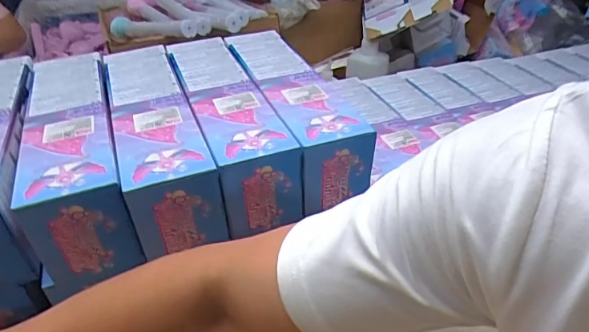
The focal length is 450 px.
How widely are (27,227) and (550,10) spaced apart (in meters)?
1.568

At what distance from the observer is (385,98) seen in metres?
0.821

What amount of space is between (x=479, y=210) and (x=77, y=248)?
1.242 feet

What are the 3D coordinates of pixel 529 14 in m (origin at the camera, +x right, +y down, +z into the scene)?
(0.752, -0.486, 1.414)

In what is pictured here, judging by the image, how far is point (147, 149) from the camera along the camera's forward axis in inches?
18.13

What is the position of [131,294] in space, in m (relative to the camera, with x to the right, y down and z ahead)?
(-0.113, 0.090, 0.320)

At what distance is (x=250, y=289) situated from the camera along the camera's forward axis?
279mm

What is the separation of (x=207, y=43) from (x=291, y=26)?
1.455ft

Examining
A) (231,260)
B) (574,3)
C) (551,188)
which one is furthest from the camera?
(574,3)

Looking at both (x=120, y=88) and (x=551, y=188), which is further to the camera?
(x=120, y=88)

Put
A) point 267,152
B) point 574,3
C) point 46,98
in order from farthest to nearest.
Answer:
point 574,3
point 46,98
point 267,152

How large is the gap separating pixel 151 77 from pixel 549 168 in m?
0.524

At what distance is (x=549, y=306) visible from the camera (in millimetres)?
181

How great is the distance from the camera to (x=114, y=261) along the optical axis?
1.510 ft

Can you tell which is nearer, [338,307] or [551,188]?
[551,188]

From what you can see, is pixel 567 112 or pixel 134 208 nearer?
pixel 567 112

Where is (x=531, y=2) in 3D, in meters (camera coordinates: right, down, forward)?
(0.771, -0.530, 1.436)

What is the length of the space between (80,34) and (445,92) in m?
1.640

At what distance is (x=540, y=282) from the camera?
7.11 inches

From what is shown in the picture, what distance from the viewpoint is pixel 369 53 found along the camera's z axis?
108.7 cm

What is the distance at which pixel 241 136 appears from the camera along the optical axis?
1.580 ft

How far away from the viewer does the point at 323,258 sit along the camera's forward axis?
25.0 cm

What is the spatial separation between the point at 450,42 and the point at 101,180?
1164mm
